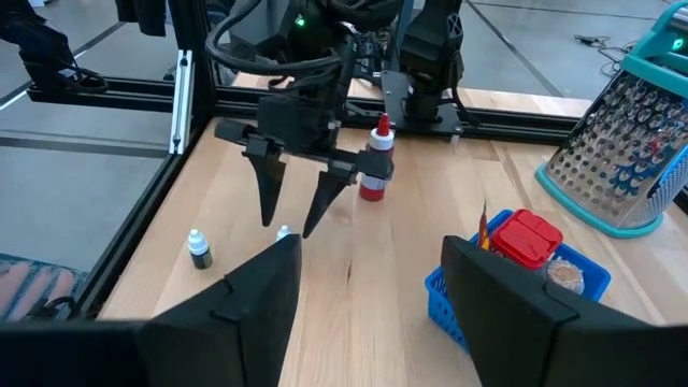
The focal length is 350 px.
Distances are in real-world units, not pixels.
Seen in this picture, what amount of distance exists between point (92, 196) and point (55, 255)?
0.339 m

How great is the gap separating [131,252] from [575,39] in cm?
462.8

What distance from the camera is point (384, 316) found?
343 mm

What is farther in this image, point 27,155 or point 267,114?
point 27,155

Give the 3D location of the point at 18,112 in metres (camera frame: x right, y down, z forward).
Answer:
(-1.915, -0.474, 2.055)

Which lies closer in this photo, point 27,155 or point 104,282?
point 104,282

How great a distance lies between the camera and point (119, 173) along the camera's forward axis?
1.720 m

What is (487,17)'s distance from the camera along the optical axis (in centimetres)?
398.1

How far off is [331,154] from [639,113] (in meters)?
0.358

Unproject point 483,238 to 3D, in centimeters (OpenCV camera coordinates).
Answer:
(12.7, 4.1, 31.4)

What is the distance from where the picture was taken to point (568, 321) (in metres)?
0.058

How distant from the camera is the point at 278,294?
81 mm

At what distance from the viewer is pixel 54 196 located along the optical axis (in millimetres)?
1574

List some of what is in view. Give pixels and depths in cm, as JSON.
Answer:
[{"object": "perforated shiny metal grater", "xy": [617, 151], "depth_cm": 42.2}]

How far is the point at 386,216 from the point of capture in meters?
0.443

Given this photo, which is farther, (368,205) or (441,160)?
(441,160)

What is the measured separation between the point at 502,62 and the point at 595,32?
180.1 centimetres

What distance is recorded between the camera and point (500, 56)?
318.4 cm
